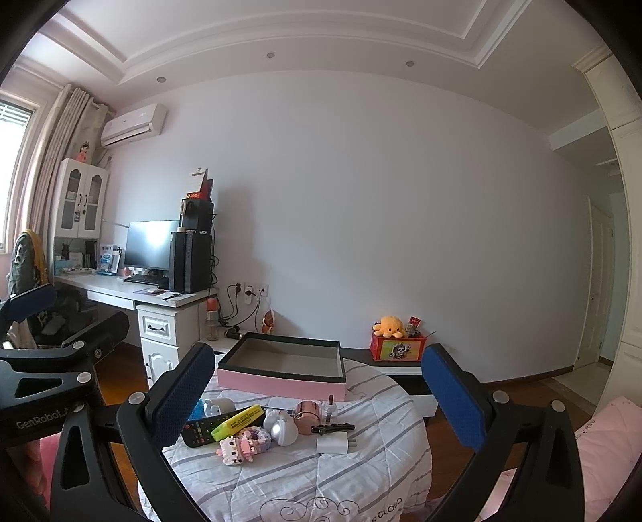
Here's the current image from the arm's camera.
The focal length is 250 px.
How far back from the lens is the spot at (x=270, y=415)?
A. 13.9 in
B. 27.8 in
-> A
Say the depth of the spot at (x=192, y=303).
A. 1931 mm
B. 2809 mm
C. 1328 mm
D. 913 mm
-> C
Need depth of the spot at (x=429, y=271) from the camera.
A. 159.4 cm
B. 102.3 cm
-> A
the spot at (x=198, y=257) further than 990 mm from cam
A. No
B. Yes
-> B
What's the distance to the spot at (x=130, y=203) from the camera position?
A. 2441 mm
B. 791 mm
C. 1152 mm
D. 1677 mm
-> D
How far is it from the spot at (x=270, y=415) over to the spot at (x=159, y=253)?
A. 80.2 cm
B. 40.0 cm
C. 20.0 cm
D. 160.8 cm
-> D
